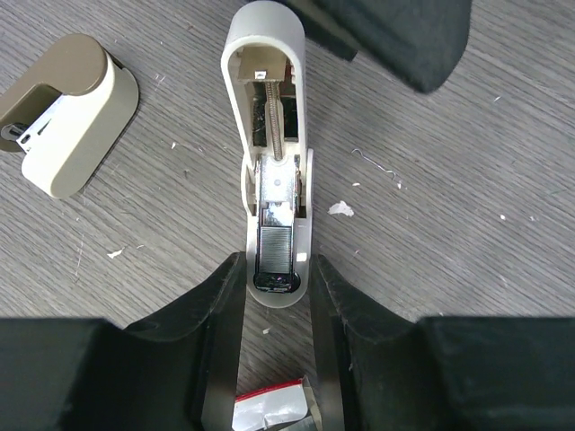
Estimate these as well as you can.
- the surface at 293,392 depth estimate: 5.5 inches
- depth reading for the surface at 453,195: 5.9 inches
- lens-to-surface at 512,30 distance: 6.0 inches
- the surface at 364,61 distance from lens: 6.2 inches
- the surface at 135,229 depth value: 6.5 inches
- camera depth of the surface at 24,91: 5.7 inches
